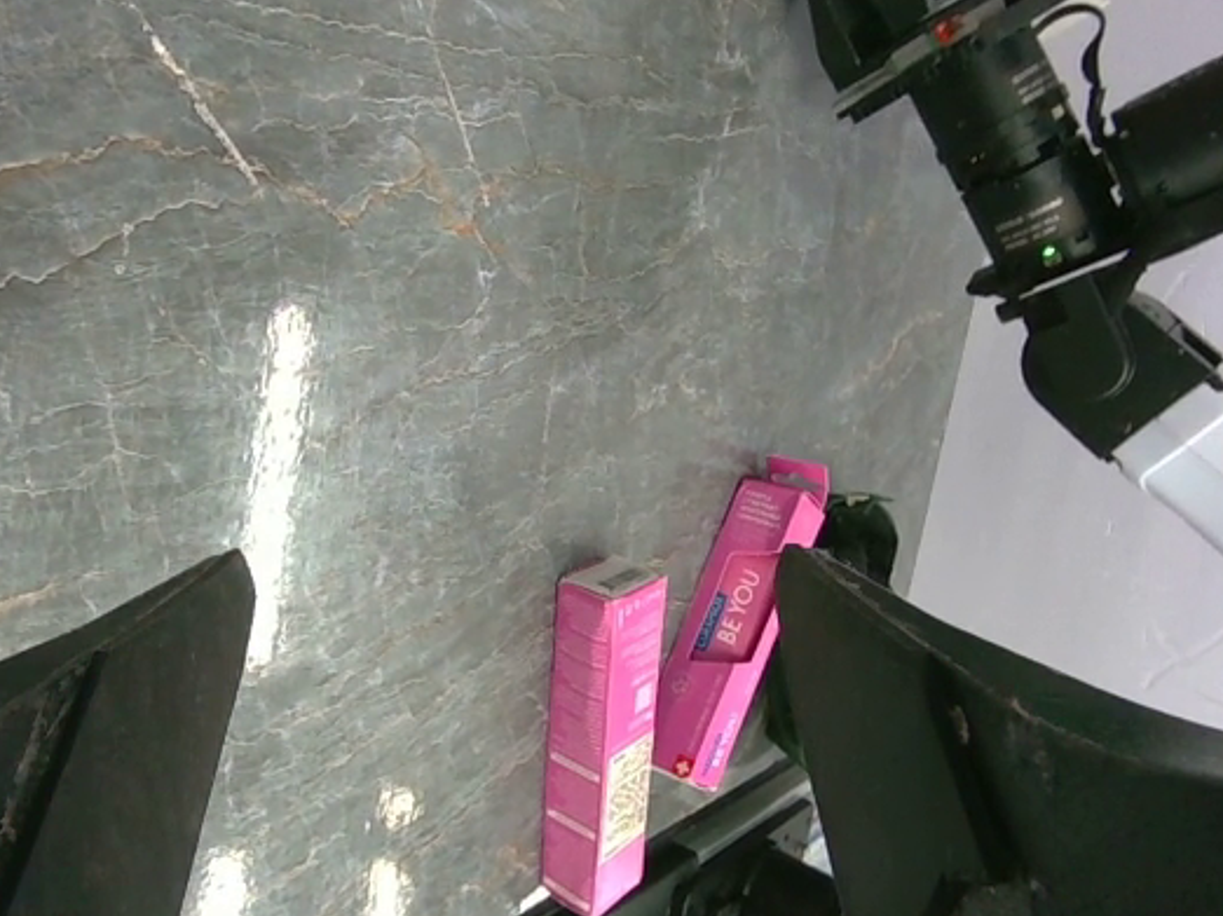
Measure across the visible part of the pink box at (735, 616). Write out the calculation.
Real span ≈ 17.9 cm
Edges: (673, 775), (795, 463)
Span in the image = sqrt((795 - 673)^2 + (775 - 463)^2) = 335 px
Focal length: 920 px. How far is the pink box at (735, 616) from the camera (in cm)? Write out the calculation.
Depth = focal length * real span / span in the image = 920 * 17.9 / 335 = 49.2 cm
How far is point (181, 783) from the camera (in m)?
0.119
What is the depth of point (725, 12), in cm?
39.7
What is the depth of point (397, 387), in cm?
29.8
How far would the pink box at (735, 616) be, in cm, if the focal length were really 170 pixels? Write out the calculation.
Depth = focal length * real span / span in the image = 170 * 17.9 / 335 = 9.1 cm
